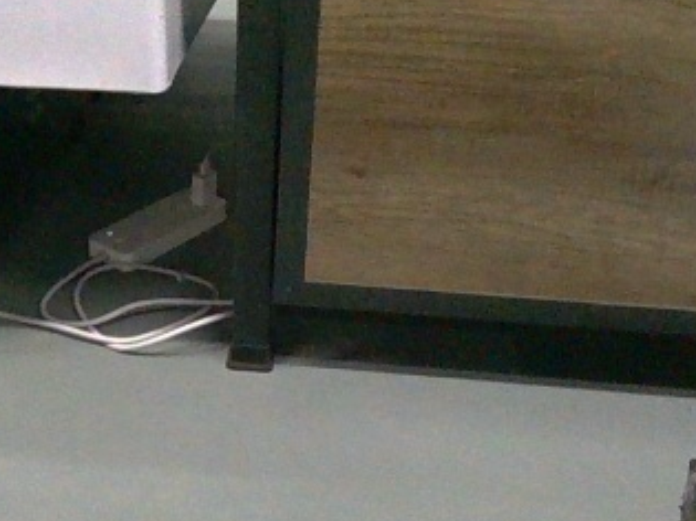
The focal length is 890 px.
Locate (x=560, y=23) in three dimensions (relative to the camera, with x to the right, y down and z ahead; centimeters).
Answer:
(17.9, -20.3, 78.6)

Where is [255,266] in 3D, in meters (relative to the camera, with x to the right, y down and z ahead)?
(-0.097, 0.006, 0.911)

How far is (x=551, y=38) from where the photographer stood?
79.3 cm

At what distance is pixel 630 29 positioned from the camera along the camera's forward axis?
2.594 feet

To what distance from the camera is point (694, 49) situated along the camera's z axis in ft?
2.621

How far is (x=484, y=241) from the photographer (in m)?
0.893

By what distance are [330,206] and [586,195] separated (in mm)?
243

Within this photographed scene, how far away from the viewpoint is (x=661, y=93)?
2.685ft

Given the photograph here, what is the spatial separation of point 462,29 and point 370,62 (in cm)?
8.4

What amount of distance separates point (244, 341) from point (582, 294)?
1.167 ft

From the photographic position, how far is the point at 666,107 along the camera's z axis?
0.824 metres

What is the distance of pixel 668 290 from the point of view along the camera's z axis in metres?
0.923

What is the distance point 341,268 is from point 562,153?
238mm

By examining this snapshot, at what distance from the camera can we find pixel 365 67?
2.644 feet
